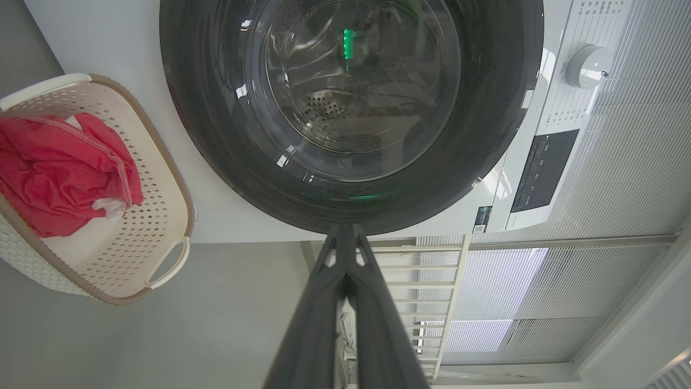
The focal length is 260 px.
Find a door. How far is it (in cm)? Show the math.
Location: (216, 108)
Edge pixels: (180, 117), (522, 117)
Span in the image = 522 - 180 = 342 px
True span ≈ 47.0 cm
Depth = focal length · true span / span in the image = 260 · 47.0 / 342 = 35.7 cm
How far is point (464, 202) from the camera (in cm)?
47.2
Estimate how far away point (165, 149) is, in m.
0.442
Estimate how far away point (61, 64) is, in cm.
37.5
